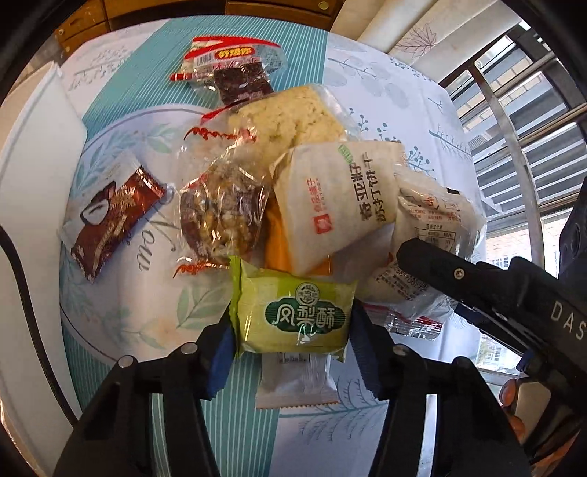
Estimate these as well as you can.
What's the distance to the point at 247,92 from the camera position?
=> That's 13.0 centimetres.
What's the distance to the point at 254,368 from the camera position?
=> That's 12.7 centimetres.
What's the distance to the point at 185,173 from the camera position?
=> That's 11.5 centimetres.
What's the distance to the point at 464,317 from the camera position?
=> That's 12.6 centimetres.
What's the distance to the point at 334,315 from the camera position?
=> That's 10.3 centimetres.
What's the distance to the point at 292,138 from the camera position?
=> That's 12.3 centimetres.
